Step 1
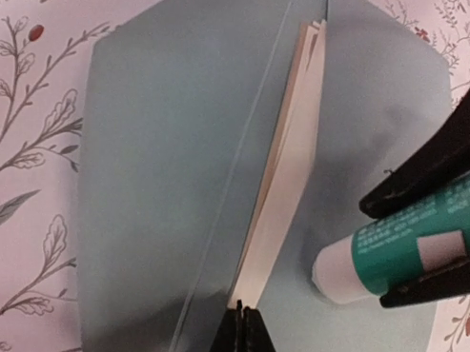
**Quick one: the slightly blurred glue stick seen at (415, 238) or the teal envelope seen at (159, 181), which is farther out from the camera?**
teal envelope

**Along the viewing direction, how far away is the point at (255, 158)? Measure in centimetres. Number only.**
11.2

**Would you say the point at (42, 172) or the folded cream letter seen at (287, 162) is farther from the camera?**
folded cream letter seen at (287, 162)

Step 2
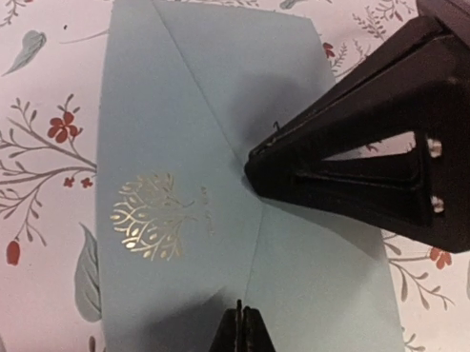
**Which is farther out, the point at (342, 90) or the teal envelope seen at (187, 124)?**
teal envelope seen at (187, 124)

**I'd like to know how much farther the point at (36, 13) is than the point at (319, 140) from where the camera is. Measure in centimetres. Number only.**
3.8

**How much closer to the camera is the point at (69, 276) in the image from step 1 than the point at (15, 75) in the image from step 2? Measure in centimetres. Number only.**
2.5

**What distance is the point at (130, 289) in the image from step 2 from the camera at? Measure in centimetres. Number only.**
9.7

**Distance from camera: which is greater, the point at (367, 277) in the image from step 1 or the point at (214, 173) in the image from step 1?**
point at (214, 173) in the image from step 1

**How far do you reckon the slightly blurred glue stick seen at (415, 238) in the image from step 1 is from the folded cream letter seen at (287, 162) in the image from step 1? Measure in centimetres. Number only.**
5.5

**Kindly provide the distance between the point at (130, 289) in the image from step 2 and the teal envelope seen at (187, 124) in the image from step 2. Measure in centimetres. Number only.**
6.5

